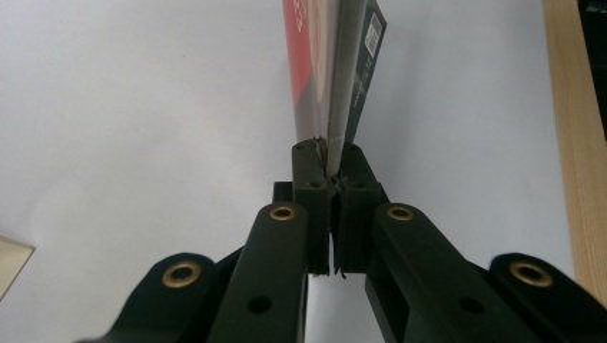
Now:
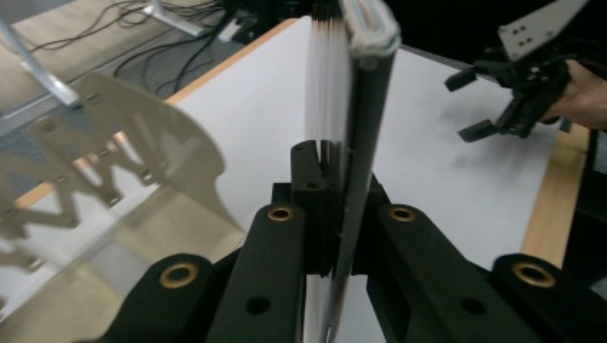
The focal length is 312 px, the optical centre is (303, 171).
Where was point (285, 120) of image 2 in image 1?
[104, 17]
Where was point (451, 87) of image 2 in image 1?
out of view
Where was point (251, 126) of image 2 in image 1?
[32, 38]
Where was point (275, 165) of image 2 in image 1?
[91, 97]
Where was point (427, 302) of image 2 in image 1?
on the gripper
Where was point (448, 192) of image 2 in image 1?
[416, 74]
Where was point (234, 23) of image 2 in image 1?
out of view
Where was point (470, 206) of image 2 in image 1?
[456, 88]
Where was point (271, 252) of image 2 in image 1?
on the gripper
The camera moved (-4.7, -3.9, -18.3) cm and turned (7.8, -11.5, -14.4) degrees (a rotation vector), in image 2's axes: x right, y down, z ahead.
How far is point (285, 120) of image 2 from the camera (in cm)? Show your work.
Match in image 1: (104, 17)
Lens distortion: small
Corrected for the turn = (104, 17) rotated by (-7.8, 11.5, 14.4) degrees = (223, 46)
Parallax in y = 46 - 120 = -74 px
Pixels from centre = 46 - 171 = -125 px
Depth = (focal length × move down - pixels from centre × move ahead) / parallax = (312 × (-3.9) - (-125) × (-18.3)) / (-74) = (-1216.8 - 2287.5) / (-74) = -3504.3 / (-74) = 47.4 cm
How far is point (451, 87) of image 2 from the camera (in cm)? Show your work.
Match in image 1: out of view, so can't triangulate
Estimated depth ≈ 44.9 cm
